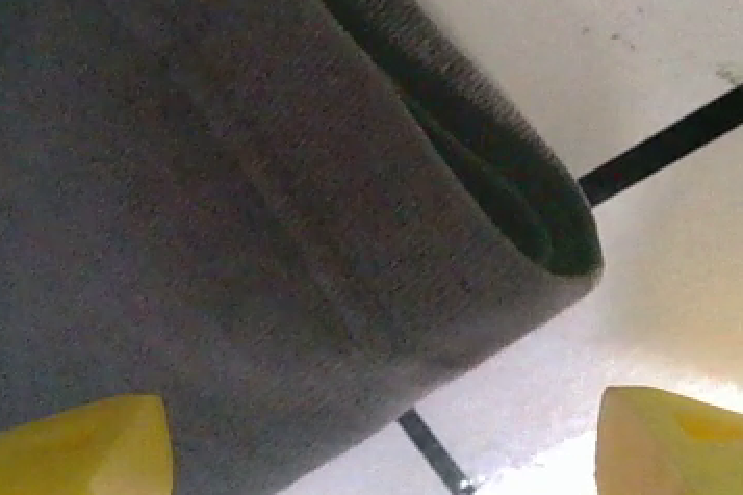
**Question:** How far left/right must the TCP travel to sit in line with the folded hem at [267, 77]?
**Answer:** left 1.5 centimetres

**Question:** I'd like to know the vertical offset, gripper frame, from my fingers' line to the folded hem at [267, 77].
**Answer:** up 3.1 centimetres

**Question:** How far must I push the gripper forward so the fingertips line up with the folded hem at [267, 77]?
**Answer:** 3.0 centimetres

